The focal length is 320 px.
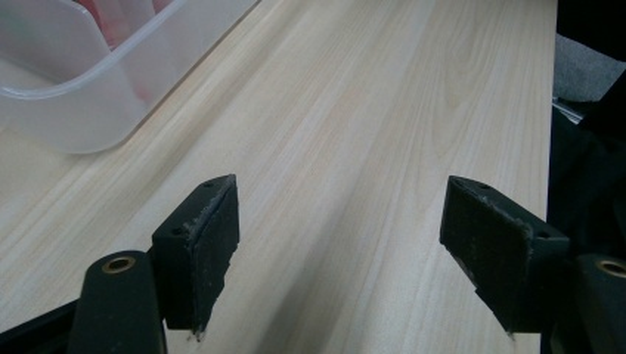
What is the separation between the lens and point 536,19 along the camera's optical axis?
281 mm

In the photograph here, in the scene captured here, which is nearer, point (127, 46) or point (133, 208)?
point (127, 46)

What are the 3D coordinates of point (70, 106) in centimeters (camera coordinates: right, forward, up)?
(-8.6, 11.2, 2.5)

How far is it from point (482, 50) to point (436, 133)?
0.10 metres

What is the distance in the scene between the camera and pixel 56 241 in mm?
130

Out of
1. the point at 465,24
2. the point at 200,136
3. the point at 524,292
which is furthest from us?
the point at 465,24

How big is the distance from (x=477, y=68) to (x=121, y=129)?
23.3 cm

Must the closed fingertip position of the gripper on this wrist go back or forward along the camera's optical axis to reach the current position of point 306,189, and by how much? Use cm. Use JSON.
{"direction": "forward", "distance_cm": 4.8}

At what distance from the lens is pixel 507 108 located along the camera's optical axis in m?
0.22

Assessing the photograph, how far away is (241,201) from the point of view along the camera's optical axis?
153 millimetres

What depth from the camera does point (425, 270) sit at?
0.15m

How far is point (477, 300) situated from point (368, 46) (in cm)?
17.2

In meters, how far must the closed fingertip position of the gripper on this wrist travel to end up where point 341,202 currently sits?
0.05

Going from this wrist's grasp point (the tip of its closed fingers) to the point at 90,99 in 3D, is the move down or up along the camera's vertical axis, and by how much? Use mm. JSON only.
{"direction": "up", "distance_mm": 36}

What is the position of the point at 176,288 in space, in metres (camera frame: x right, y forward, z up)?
(-0.028, 0.065, -0.023)

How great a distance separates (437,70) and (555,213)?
6.17 inches

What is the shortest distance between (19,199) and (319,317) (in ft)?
0.45

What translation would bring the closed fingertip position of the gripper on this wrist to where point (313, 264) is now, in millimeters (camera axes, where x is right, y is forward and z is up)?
(-9, 31, -32)

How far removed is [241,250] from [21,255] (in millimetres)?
85

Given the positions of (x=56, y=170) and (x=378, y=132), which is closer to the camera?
(x=56, y=170)

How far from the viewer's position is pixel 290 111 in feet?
0.60

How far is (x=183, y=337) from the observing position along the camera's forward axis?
0.11m

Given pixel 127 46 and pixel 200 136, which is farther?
pixel 200 136

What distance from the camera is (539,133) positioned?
0.695ft

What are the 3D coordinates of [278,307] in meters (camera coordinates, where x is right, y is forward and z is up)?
(-0.015, 0.133, -0.054)

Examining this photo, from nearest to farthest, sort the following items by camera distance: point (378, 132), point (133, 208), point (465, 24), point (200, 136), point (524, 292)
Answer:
point (524, 292) < point (133, 208) < point (200, 136) < point (378, 132) < point (465, 24)

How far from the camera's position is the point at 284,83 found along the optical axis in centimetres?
19.3
